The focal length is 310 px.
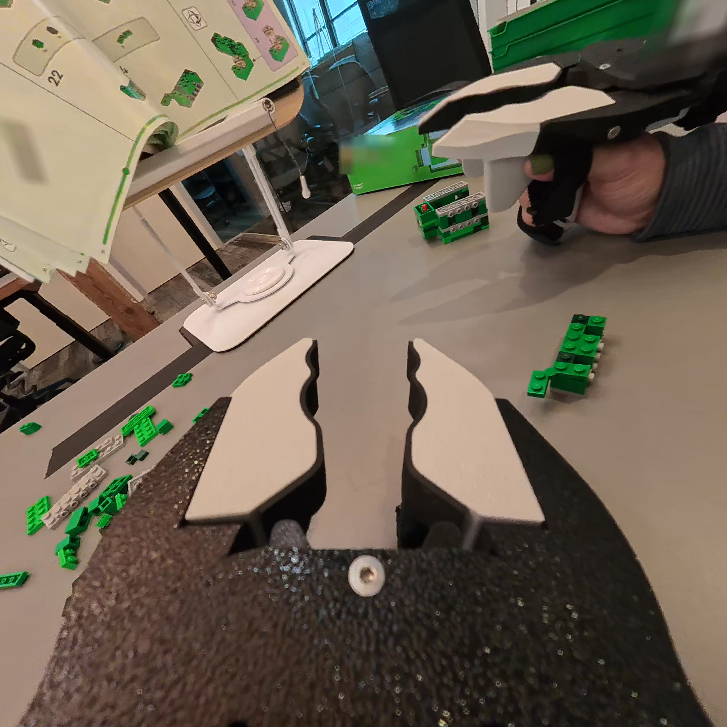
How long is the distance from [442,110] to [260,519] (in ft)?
0.80

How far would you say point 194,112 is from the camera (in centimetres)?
29.0

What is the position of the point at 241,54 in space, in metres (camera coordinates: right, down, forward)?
(-0.124, -0.315, 0.310)

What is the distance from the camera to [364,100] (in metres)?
3.10

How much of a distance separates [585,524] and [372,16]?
154.6 cm

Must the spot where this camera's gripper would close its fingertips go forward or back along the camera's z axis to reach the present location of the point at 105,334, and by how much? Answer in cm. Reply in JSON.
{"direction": "forward", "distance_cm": 261.7}

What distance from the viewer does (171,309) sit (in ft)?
8.50

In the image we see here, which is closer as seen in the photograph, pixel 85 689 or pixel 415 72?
pixel 85 689

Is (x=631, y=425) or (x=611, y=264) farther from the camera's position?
(x=611, y=264)

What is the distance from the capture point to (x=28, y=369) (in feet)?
9.28

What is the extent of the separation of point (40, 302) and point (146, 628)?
197.7 centimetres

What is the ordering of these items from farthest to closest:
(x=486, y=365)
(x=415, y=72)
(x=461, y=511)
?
(x=415, y=72) → (x=486, y=365) → (x=461, y=511)

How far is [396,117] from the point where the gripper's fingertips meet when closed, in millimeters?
608

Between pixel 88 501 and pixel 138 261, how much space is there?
3.68m

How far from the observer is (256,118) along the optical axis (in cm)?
31.5

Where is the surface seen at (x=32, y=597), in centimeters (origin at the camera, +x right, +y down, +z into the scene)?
(-21.4, 15.1, 19.7)

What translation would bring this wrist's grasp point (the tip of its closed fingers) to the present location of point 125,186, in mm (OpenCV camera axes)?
(-181, -126, 89)

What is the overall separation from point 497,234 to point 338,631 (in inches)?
13.47

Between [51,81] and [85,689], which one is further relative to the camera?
[51,81]

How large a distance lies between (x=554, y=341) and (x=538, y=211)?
0.09m

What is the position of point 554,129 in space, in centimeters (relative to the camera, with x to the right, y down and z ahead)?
(10.1, -12.3, 16.1)

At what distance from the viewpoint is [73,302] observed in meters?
2.76

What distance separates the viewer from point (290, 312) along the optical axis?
347 mm

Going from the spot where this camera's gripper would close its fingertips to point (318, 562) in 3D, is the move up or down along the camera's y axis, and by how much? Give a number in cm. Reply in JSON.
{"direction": "down", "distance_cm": 4.2}

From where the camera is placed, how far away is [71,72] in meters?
0.21

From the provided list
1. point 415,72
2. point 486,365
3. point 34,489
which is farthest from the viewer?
point 415,72

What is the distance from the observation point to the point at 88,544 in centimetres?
21.2
